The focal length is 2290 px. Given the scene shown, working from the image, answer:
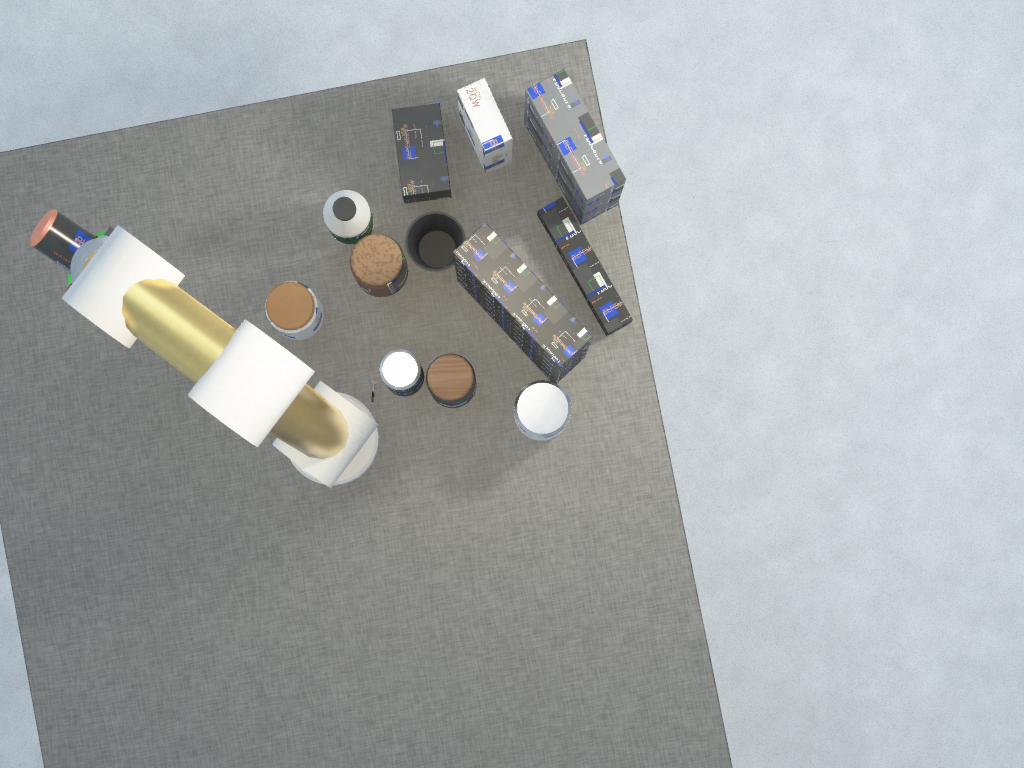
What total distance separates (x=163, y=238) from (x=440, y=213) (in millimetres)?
385

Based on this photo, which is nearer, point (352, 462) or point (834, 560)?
point (352, 462)

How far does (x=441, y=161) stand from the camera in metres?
3.033

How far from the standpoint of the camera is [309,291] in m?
2.960

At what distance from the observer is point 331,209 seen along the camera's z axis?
2.976 metres

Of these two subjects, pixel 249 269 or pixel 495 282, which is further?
pixel 249 269

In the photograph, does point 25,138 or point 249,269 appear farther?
point 25,138

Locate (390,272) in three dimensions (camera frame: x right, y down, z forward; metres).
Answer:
(-0.157, -0.144, 2.963)

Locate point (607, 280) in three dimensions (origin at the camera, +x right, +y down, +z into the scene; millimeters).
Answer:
(127, -137, 3045)

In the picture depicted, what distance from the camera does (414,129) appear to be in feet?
9.959

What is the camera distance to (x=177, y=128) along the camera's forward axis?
3103 millimetres

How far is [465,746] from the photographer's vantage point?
3.045 metres

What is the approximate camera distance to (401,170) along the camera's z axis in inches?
119.35

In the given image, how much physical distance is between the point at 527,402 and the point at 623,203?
0.959 metres

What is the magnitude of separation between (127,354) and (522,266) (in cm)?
61.8

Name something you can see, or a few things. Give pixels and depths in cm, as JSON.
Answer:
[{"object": "jar", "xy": [294, 310], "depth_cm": 295.6}]

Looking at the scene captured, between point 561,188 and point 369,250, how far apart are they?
0.960 ft

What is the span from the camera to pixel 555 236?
304.9cm
